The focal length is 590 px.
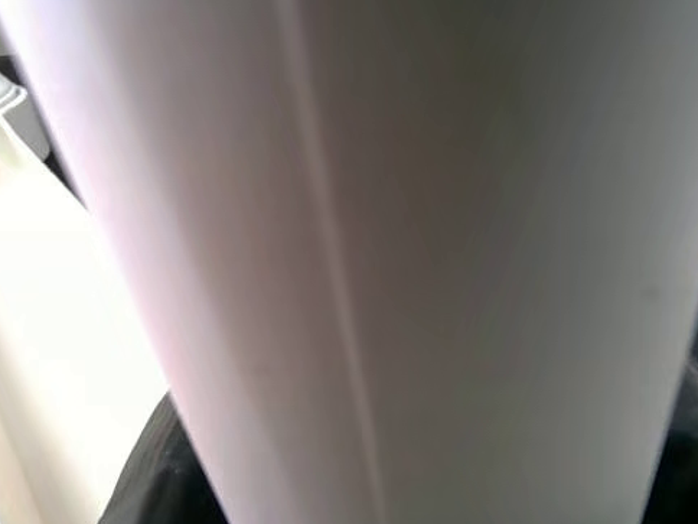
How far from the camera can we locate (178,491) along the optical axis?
2.59 inches

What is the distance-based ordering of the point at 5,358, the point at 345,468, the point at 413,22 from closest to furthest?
the point at 413,22, the point at 345,468, the point at 5,358

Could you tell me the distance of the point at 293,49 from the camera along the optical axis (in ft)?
0.131

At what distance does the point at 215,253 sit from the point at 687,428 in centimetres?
5.3

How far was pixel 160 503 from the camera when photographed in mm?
64

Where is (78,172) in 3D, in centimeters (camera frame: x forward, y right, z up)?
(5.2, -2.4, 0.8)

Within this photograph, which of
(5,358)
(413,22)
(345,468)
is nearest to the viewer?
(413,22)

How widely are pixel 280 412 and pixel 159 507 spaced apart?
1.9 cm

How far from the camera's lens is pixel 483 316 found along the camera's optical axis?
0.164 ft

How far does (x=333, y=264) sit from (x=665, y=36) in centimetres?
3.0

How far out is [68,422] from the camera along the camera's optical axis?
189 mm

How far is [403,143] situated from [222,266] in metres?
0.019

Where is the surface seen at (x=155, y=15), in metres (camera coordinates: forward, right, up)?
(0.041, -0.014, 0.017)

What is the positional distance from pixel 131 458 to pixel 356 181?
0.047 metres

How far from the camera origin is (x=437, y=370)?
0.053 meters

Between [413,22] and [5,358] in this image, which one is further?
[5,358]

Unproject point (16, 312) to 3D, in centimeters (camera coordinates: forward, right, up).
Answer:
(22.7, -12.7, -1.9)

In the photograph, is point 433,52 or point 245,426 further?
point 245,426

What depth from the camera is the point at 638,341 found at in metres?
0.054

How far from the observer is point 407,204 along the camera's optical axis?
45 millimetres

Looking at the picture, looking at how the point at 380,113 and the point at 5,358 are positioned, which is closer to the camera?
the point at 380,113

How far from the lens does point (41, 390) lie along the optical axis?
0.199 metres
